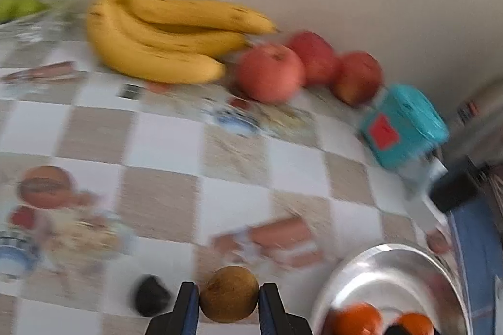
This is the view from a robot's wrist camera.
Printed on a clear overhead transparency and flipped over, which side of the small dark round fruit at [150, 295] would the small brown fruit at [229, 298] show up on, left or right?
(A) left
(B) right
(A) left

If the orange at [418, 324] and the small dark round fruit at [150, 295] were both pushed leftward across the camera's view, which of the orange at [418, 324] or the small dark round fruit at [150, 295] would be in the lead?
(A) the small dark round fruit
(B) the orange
(A) the small dark round fruit

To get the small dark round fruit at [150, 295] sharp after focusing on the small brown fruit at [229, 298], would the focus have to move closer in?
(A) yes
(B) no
(B) no

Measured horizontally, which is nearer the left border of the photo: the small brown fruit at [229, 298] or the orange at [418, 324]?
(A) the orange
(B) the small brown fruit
(B) the small brown fruit

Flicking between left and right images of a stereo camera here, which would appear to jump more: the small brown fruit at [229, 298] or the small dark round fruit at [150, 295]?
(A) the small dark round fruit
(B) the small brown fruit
(B) the small brown fruit

